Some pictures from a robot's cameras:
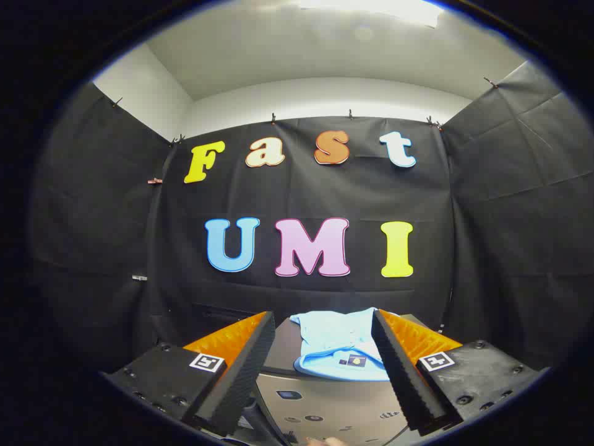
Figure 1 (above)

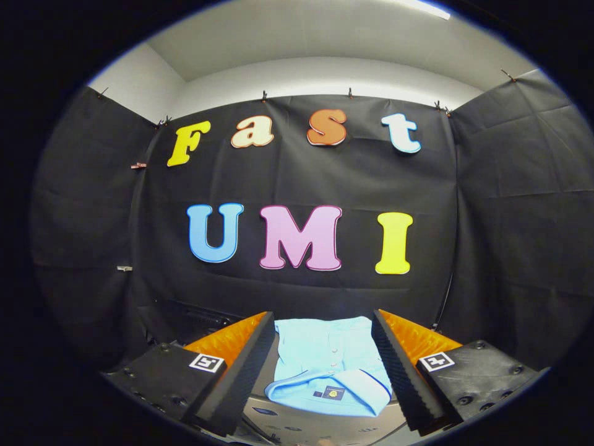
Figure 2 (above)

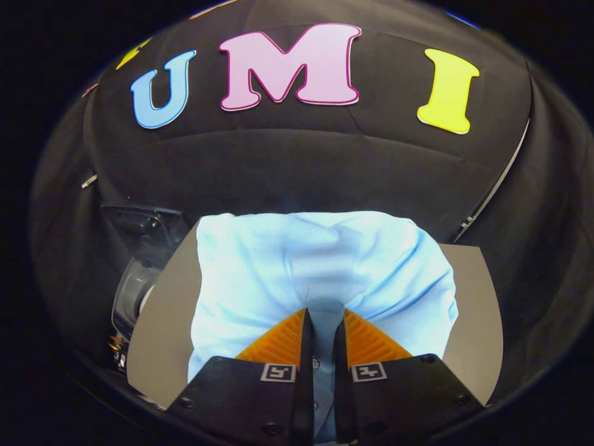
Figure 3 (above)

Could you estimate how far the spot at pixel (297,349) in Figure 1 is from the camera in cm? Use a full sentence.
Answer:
The spot at pixel (297,349) in Figure 1 sits 34.2 centimeters from the camera.
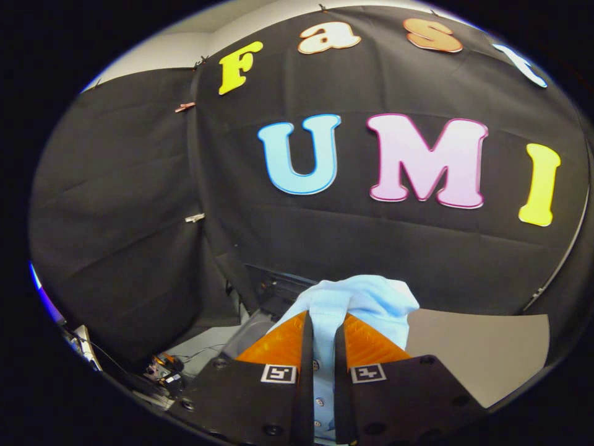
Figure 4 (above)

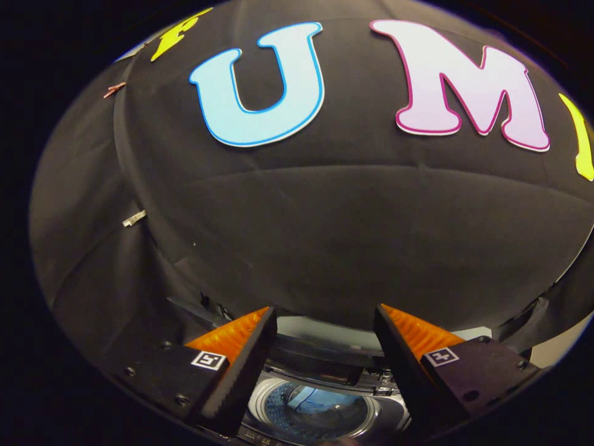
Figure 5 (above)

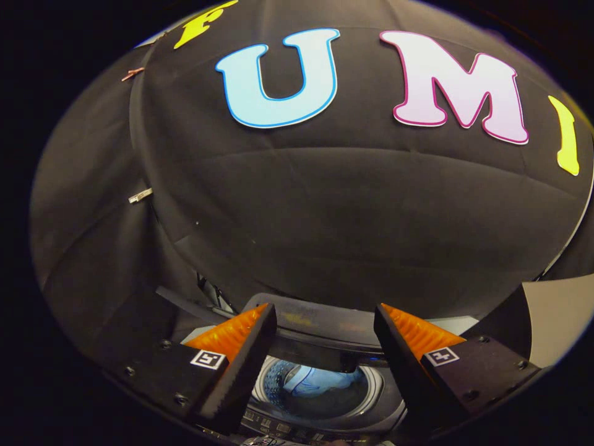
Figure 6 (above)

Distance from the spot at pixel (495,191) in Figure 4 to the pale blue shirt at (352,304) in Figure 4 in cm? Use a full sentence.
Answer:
A string stretched from the pale blue shirt at (352,304) in Figure 4 to the spot at pixel (495,191) in Figure 4 would measure 58.8 centimeters.
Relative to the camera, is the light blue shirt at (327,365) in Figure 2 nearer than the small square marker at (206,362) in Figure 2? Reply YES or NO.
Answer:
NO
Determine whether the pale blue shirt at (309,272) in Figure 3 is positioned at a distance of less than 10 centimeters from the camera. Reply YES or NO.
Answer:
NO
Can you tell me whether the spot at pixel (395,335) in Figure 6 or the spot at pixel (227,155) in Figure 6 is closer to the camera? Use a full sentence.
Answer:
Looking at the spot at pixel (395,335) in Figure 6 and the spot at pixel (227,155) in Figure 6, what sits nearer the lens is the spot at pixel (395,335) in Figure 6.
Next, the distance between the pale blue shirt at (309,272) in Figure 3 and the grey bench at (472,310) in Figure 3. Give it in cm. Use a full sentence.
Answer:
Taking depth into account, the pale blue shirt at (309,272) in Figure 3 and the grey bench at (472,310) in Figure 3 are 17.2 centimeters apart.
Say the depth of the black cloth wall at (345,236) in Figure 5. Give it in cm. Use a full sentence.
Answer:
The black cloth wall at (345,236) in Figure 5 lies at roughly 43.5 centimeters from the camera.
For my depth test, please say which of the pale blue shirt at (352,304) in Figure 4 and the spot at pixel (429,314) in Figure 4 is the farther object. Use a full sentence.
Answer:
Comparing the pale blue shirt at (352,304) in Figure 4 with the spot at pixel (429,314) in Figure 4, the object at greater depth is the spot at pixel (429,314) in Figure 4.
